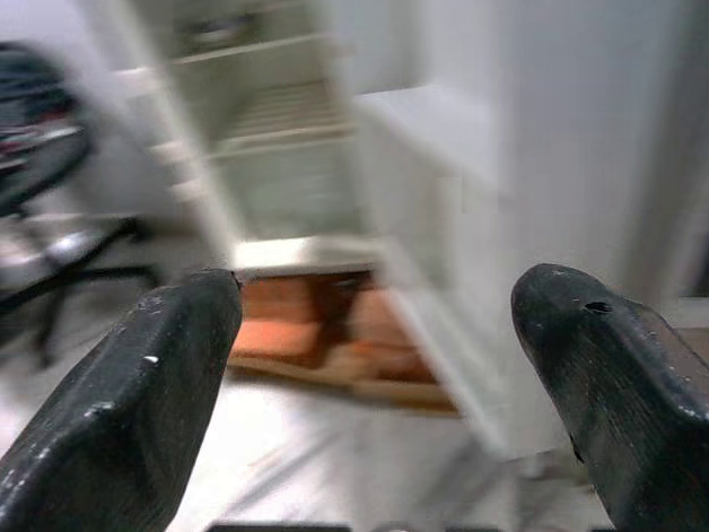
1. Measure the spot at pixel column 312, row 498 to the spot at pixel column 557, row 352, straight line. Measure in centimetres.
88.0
2. If I'm looking through this camera, how far away is the spot at pixel column 5, row 209? Measure in centimetres.
101.0
3. Given the spot at pixel column 312, row 498 and the spot at pixel column 553, row 368, return the one farther from the camera.
spot at pixel column 312, row 498
4. Which is farther away in this picture, the spot at pixel column 557, row 352 or the spot at pixel column 11, row 202?
spot at pixel column 11, row 202
5. Find the depth of the spot at pixel column 315, row 392. Measure in centimetres.
100.7
6. What depth would a depth sensor at the camera report for the spot at pixel column 644, row 311? Measure in centimetres.
7.2
